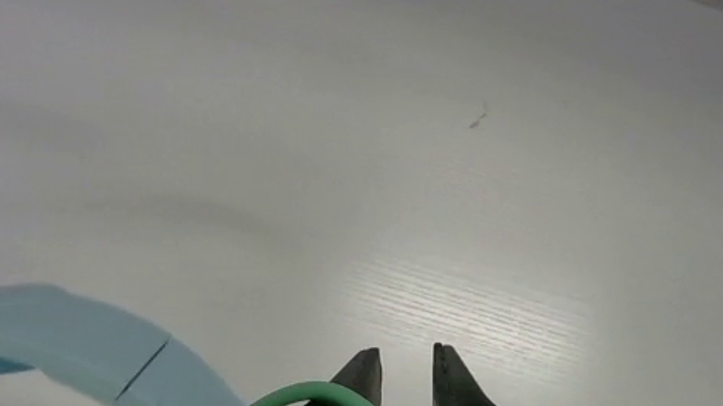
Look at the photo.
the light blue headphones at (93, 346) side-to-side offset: Left by 10 cm.
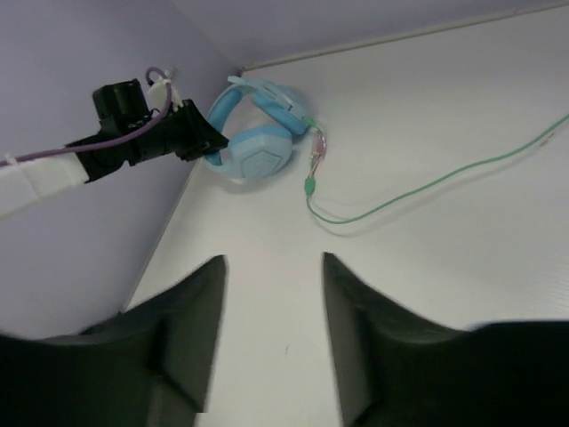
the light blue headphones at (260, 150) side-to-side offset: Left by 3 cm.
